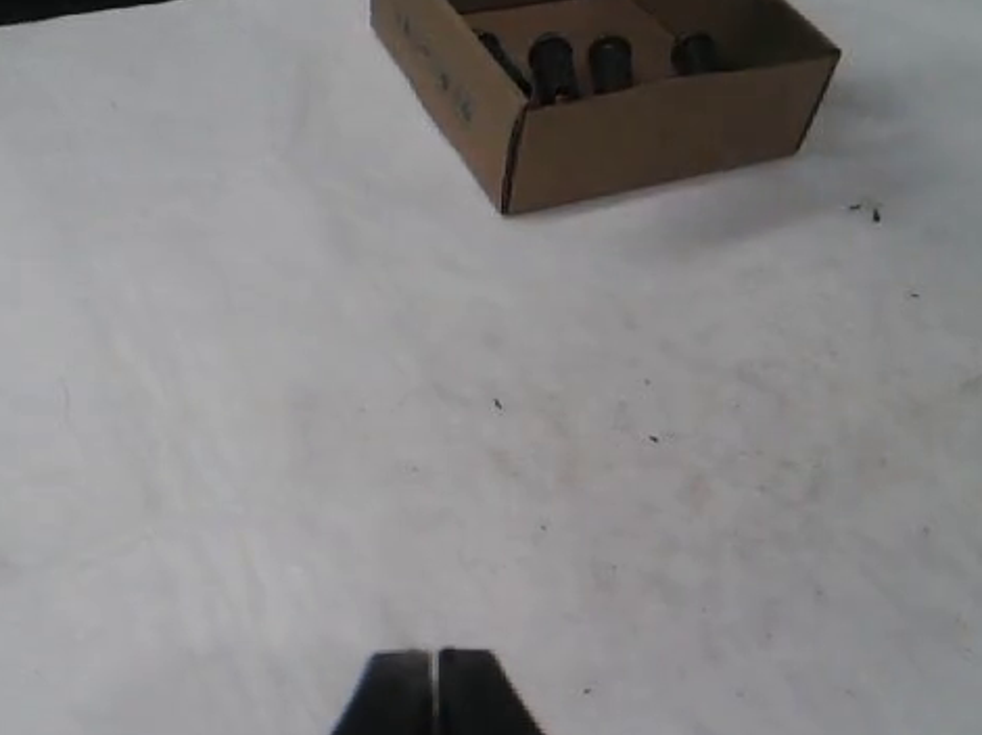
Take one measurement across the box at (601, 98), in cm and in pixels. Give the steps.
Real span ≈ 17.5 cm
Edges: (418, 98), (822, 98)
Apparent span = 822 − 418 = 404 px
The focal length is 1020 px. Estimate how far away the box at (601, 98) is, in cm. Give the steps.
Distance from the camera = focal length × real span ÷ apparent span = 1020 × 17.5 ÷ 404 = 44.2 cm
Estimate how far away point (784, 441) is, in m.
0.363
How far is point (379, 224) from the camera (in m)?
0.417
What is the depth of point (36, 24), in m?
0.487
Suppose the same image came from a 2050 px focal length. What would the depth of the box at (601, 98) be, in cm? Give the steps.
Distance from the camera = focal length × real span ÷ apparent span = 2050 × 17.5 ÷ 404 = 88.8 cm
